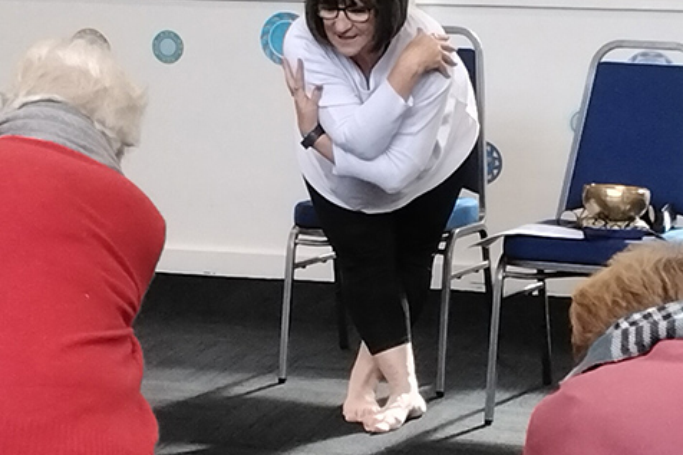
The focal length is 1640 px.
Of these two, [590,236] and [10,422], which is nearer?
[10,422]

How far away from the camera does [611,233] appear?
366 cm

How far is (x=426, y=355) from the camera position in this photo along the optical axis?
4327 millimetres

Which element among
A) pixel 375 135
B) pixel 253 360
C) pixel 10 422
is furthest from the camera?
pixel 253 360

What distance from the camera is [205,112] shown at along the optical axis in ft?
15.9

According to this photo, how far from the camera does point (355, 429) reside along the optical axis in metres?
3.69

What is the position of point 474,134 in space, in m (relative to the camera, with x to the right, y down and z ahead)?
(0.31, -0.22, 3.82)

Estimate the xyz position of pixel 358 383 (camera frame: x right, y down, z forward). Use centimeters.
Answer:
(4, 36, 378)

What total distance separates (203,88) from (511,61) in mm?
920

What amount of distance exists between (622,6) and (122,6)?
1481mm

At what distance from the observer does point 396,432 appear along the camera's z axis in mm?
3673

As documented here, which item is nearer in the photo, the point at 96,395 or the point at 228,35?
the point at 96,395

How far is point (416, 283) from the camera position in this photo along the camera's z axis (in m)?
3.82

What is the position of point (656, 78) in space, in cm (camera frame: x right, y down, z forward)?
(75, -36, 391)

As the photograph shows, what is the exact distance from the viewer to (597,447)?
5.34 feet

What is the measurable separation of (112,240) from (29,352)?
0.23 meters

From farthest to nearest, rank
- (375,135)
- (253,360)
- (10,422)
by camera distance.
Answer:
1. (253,360)
2. (375,135)
3. (10,422)

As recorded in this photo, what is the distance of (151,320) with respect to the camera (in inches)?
184

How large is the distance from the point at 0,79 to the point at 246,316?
42.1 inches

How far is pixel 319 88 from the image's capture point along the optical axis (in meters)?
3.71

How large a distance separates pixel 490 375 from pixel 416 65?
721mm

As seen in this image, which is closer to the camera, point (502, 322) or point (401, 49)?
point (401, 49)

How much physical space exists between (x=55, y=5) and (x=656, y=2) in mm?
1789
